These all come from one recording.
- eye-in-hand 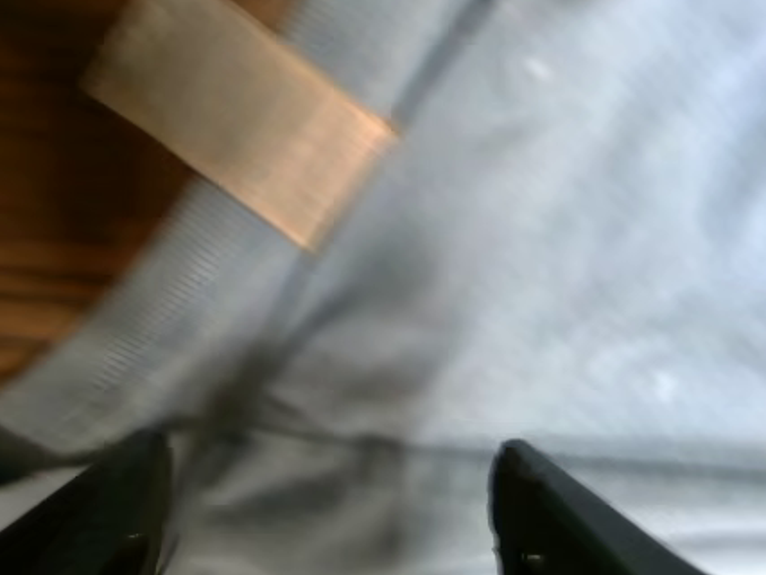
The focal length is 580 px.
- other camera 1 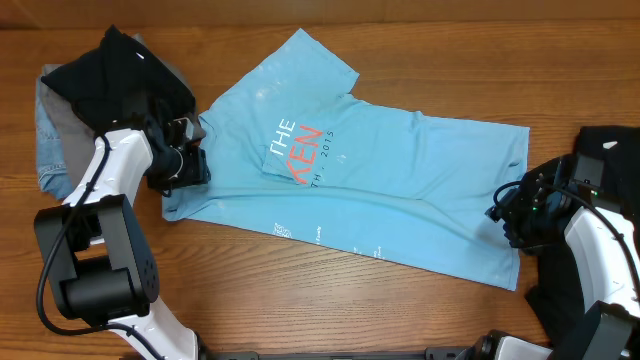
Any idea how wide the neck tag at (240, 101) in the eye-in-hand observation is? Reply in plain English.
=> Around 0.028 meters, I'd say.
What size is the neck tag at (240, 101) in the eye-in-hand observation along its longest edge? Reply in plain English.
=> I'd put the neck tag at (240, 101) in the eye-in-hand observation at 0.051 meters.
